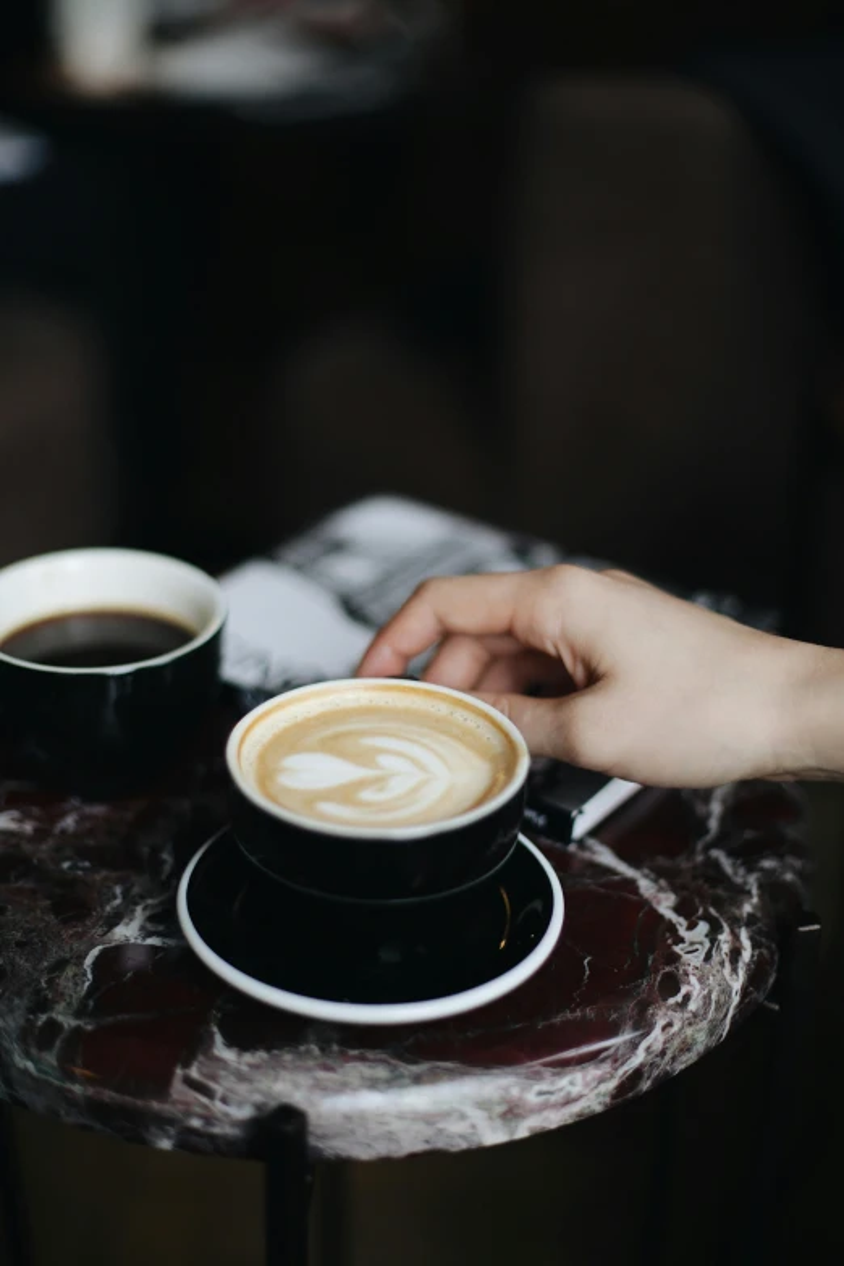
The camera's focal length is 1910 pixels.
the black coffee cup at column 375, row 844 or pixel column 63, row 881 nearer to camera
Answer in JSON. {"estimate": "black coffee cup at column 375, row 844"}
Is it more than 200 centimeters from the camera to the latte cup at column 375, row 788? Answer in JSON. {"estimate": false}
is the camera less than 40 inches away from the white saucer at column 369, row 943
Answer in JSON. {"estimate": true}
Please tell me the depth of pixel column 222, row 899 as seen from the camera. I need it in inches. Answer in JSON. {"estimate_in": 28.6}
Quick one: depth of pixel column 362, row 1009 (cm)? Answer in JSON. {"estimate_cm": 67.0}
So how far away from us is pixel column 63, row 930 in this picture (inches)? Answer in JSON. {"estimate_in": 29.5}
